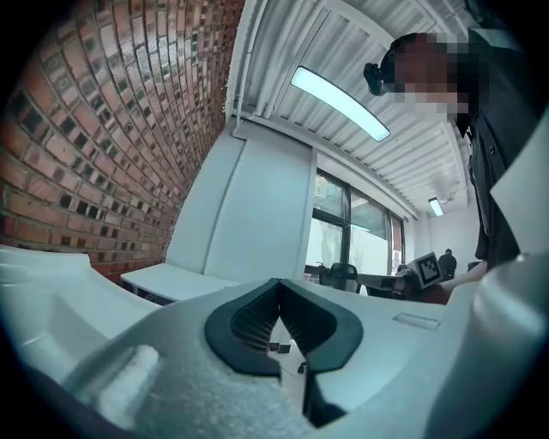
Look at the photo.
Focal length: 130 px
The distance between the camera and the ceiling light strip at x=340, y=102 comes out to 0.94 m.
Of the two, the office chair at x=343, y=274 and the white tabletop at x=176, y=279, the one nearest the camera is the white tabletop.
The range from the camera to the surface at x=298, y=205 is 1.55 m.
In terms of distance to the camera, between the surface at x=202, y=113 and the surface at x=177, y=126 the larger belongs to the surface at x=202, y=113.
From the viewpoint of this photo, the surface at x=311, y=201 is 1.59 m away.
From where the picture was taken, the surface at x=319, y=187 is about 2.15 m away.
